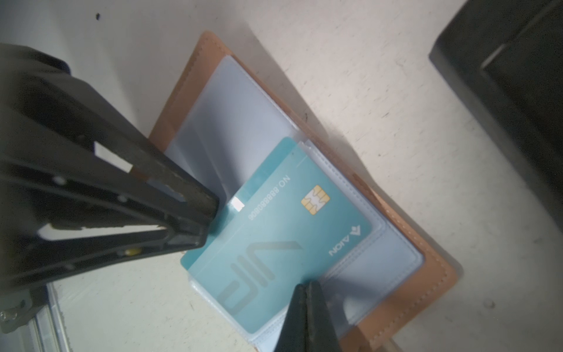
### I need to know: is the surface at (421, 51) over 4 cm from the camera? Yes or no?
yes

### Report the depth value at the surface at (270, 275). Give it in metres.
0.097 m

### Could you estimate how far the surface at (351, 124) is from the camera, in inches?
3.8 in

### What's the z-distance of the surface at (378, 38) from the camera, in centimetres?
9.3 cm

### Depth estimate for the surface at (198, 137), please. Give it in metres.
0.110 m

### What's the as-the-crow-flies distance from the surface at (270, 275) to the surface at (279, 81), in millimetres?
97 mm

